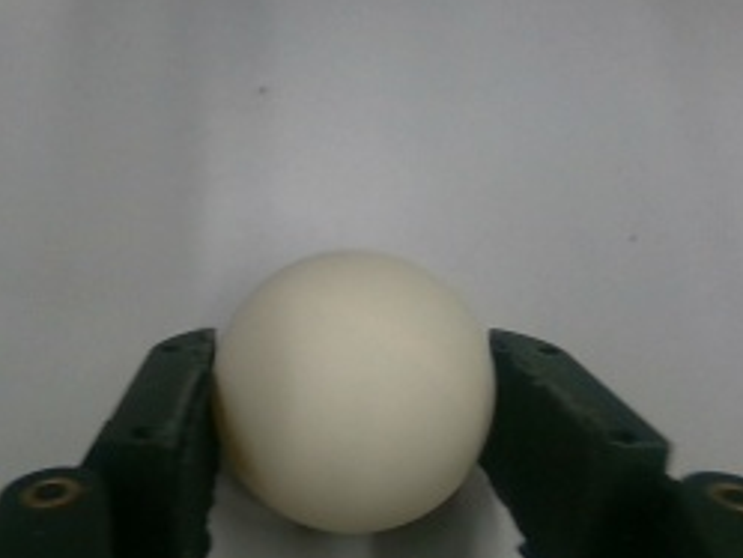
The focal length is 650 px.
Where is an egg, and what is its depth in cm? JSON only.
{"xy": [353, 362], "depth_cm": 7.8}
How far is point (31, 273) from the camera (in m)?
0.119
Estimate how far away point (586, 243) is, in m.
0.123
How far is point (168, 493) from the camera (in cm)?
7.1
